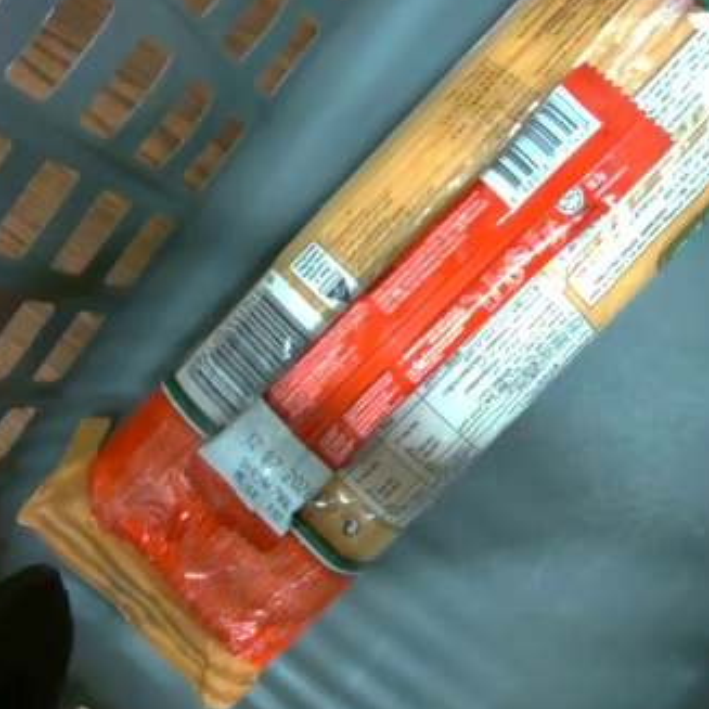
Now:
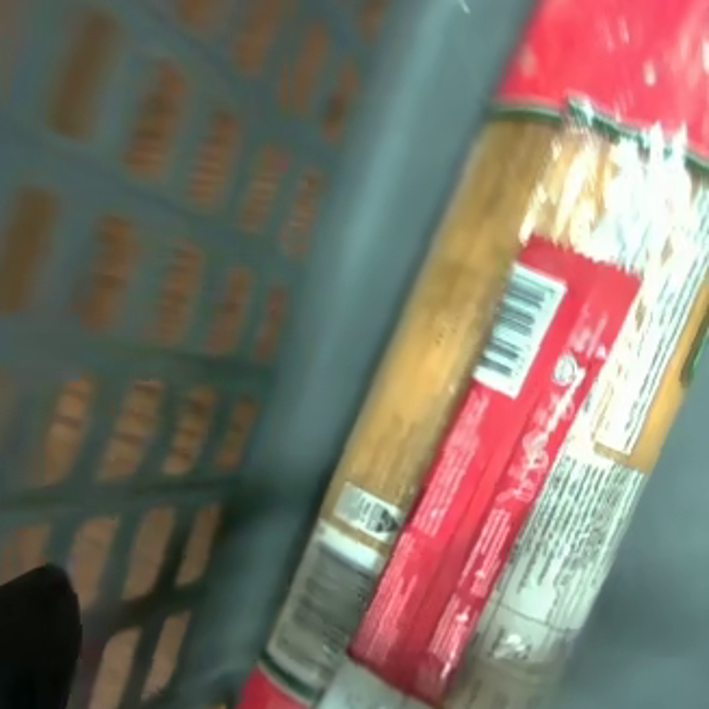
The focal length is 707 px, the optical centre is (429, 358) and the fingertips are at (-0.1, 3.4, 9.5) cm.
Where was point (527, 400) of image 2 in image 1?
[525, 217]
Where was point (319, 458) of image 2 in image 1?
[283, 220]
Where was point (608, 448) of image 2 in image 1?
[576, 293]
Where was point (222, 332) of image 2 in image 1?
[245, 28]
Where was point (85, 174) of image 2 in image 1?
out of view
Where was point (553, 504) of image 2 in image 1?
[507, 326]
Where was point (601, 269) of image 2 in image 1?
[640, 119]
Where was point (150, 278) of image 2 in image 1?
out of view
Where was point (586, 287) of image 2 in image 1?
[619, 131]
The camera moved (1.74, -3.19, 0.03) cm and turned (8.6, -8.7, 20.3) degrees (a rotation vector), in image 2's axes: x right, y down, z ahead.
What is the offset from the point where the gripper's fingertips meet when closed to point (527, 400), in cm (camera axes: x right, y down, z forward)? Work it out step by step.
In image 1: (525, 217)
Lens distortion: small
Without the rotation = (525, 217) rotated by (-8.6, 8.7, -20.3) degrees = (595, 277)
Disparity in y = 277 - 400 = -123 px
Pixels from centre = 277 - 358 = -81 px
Depth = (focal length * move down - pixels from centre * move ahead) / disparity = (707 * (-3.19) - (-81) * 0.03) / (-123) = (-2255.33 - (-2.43)) / (-123) = -2252.9 / (-123) = 18.3 cm
Right of the camera = (x - centre x) * depth / focal length = (527 - 429) * 18.3 / 707 = 2.5 cm
Down from the camera = (y - centre y) * depth / focal length = (400 - 358) * 18.3 / 707 = 1.1 cm
Offset = (right, down, depth) - fingertips = (2.5, 1.1, 18.3) - (-0.1, 3.4, 9.5) = (2.6, -2.3, 8.8) cm
Between the fingers? no
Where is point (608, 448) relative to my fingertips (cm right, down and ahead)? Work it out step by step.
In image 1: (576, 293)
Lens distortion: small
Without the rotation = (576, 293) rotated by (-8.6, 8.7, -20.3) degrees = (674, 329)
Disparity in y = 329 - 448 = -119 px
Pixels from centre = 329 - 358 = -29 px
Depth = (focal length * move down - pixels from centre * move ahead) / disparity = (707 * (-3.19) - (-29) * 0.03) / (-119) = (-2255.33 - (-0.87)) / (-119) = -2254.46 / (-119) = 18.9 cm
Right of the camera = (x - centre x) * depth / focal length = (608 - 429) * 18.9 / 707 = 4.8 cm
Down from the camera = (y - centre y) * depth / focal length = (448 - 358) * 18.9 / 707 = 2.4 cm
Offset = (right, down, depth) - fingertips = (4.8, 2.4, 18.9) - (-0.1, 3.4, 9.5) = (4.9, -1.0, 9.4) cm
Between the fingers? no
